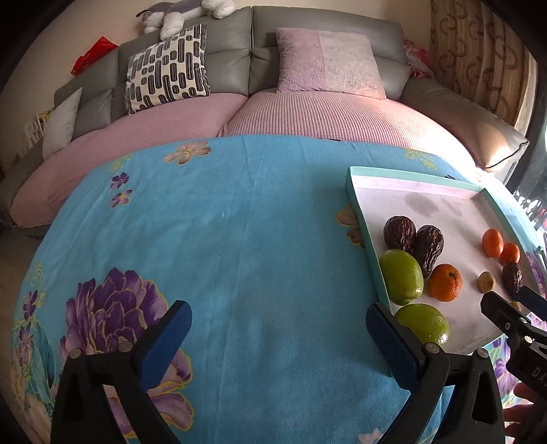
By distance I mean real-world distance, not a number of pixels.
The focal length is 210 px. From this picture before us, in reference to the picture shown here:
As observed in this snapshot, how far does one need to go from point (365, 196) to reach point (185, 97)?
0.77 m

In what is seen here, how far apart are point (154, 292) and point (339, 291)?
0.17m

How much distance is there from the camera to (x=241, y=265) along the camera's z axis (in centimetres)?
18.9

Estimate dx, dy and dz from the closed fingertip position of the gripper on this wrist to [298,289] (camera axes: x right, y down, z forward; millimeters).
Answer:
(18, 6, 42)

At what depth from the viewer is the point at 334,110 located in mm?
433

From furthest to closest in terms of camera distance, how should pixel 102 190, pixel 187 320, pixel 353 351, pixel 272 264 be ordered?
pixel 102 190 → pixel 272 264 → pixel 353 351 → pixel 187 320

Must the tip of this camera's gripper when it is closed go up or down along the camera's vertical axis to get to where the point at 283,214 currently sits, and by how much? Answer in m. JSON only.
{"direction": "up", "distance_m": 0.064}

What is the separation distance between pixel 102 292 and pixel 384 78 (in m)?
1.13

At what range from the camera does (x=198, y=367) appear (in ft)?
0.43

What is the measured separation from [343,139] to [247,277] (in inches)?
14.21

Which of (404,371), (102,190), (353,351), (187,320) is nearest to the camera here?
(404,371)

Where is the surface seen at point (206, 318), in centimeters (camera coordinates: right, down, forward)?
(-5.8, 6.3, 15.6)

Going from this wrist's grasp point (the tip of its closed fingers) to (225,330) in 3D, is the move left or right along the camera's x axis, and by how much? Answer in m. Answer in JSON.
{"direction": "left", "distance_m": 0.040}

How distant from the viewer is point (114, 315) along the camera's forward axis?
14.8cm

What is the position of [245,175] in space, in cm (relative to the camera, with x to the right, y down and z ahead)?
(-4.3, -8.9, 27.3)

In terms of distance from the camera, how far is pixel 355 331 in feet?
0.48

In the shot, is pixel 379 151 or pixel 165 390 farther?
pixel 379 151

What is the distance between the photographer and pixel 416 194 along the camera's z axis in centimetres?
24.8

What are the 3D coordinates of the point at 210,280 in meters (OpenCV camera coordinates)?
(-0.060, 0.036, 0.179)

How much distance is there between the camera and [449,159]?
1.096ft

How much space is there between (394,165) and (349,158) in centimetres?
8.3

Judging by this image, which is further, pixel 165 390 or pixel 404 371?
pixel 165 390

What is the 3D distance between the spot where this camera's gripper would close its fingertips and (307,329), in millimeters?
46

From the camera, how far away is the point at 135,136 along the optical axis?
1.419 ft

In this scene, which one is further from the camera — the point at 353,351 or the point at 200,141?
the point at 200,141

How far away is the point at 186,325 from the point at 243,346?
60 millimetres

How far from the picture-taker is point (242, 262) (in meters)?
0.19
